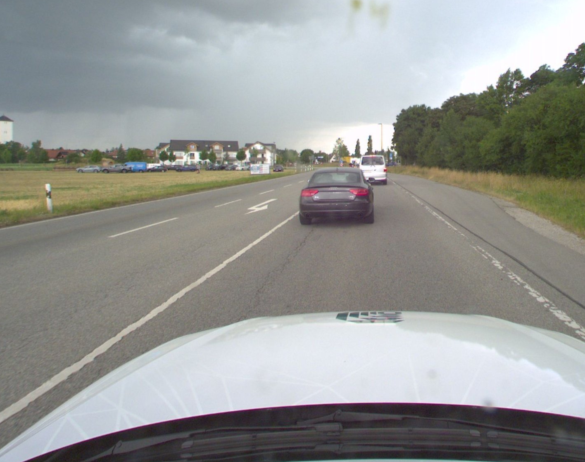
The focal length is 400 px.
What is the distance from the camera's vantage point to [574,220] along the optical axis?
8738 mm

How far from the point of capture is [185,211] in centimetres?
1458

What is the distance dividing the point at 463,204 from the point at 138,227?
10120 mm

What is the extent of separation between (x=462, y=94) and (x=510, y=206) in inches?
2330

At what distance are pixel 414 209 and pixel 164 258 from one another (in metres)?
7.59

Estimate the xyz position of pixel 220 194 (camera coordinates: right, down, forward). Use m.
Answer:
(-3.61, -1.98, 22.03)

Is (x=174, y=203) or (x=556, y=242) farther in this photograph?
(x=174, y=203)

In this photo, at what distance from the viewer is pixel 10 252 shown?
859cm

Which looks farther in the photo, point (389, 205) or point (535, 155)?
point (535, 155)

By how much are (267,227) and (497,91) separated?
44.7 m

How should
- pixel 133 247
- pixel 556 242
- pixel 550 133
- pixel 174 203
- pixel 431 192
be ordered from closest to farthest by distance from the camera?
pixel 556 242 → pixel 133 247 → pixel 174 203 → pixel 431 192 → pixel 550 133

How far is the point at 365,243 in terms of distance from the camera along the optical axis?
24.3ft

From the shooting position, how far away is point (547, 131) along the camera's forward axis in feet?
74.3

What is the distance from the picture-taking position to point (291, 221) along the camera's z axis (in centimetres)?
1082

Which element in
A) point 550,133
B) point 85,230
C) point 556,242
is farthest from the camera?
point 550,133

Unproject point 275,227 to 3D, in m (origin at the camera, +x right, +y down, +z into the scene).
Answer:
(-0.35, -0.12, 9.90)

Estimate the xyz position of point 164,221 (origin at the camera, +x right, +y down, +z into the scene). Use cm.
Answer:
(-342, -33, 1195)

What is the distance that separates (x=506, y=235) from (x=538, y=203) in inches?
276

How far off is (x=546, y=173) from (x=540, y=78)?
77.6 feet

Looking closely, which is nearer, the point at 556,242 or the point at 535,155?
the point at 556,242

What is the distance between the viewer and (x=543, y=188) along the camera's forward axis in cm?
1736

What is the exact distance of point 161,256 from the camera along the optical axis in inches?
291

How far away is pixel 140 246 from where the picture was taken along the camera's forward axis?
841 centimetres
